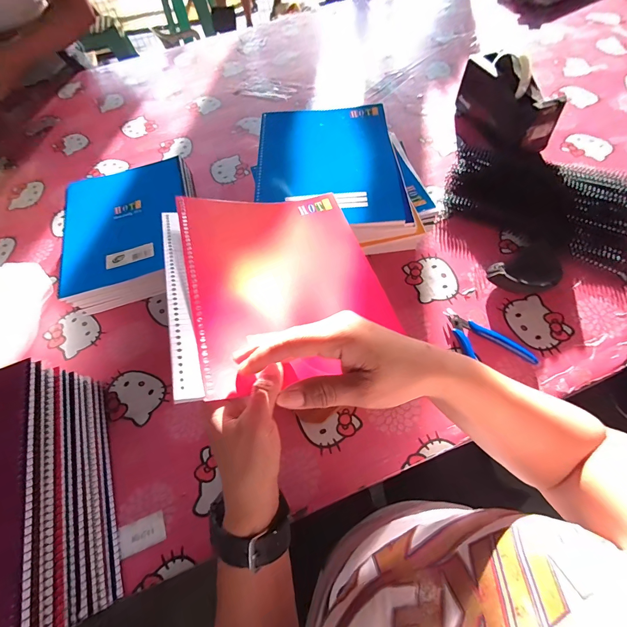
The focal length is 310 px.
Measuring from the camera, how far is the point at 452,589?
20.0cm

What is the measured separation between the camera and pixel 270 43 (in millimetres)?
854

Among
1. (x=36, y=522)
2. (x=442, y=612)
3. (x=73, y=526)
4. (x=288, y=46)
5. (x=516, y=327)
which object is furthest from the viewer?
(x=288, y=46)

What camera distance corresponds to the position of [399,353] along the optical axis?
207 millimetres

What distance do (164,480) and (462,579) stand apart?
33.5 centimetres

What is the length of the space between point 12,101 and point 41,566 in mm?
1080

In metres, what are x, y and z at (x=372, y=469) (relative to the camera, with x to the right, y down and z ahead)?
(0.070, 0.187, 0.369)

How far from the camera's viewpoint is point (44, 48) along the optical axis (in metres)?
0.80

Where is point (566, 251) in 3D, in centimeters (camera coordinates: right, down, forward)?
(38.6, -9.5, 47.0)

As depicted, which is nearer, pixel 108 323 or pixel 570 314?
pixel 570 314

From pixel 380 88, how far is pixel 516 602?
871 mm

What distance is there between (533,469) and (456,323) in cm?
20.0

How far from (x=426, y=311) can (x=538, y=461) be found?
0.755 ft

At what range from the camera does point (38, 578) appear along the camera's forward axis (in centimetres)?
25.6

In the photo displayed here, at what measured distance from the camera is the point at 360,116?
495 mm

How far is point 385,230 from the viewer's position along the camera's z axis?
40.1cm

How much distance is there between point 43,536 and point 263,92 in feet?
2.89

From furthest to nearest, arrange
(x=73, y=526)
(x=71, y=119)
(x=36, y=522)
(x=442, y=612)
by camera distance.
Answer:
1. (x=71, y=119)
2. (x=73, y=526)
3. (x=36, y=522)
4. (x=442, y=612)

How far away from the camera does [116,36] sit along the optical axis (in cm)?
169.6

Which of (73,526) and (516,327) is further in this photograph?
(516,327)

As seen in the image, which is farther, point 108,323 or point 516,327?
point 108,323

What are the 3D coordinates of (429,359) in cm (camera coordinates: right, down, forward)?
(8.1, 3.2, 21.6)

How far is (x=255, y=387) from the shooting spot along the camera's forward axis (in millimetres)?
242
